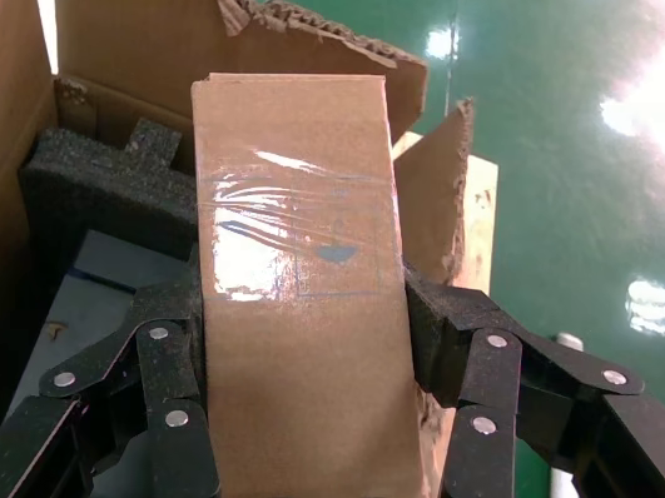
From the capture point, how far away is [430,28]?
162.3cm

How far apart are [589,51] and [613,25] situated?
176 millimetres

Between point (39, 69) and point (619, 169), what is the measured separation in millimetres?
1715

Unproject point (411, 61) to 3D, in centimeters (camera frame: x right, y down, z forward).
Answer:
(4.9, -11.9, 35.8)

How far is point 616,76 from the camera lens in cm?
185.7

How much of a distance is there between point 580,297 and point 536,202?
0.903 feet

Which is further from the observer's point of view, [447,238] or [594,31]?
[594,31]

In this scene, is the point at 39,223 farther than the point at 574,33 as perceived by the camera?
No

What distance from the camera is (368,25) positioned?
1.537 metres

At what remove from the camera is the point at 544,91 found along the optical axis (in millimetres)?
1714

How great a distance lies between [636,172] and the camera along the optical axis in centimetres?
175.0

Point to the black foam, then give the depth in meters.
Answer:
(104, 194), 0.401 meters

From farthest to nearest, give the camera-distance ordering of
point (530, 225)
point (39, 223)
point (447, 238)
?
point (530, 225) → point (39, 223) → point (447, 238)

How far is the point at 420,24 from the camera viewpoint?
5.294 feet

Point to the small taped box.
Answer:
[301, 314]

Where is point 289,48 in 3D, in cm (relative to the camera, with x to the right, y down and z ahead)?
(-2.9, -13.2, 35.8)

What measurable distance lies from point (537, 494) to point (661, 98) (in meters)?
1.363

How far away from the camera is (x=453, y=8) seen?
1680 millimetres

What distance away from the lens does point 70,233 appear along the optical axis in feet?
1.546
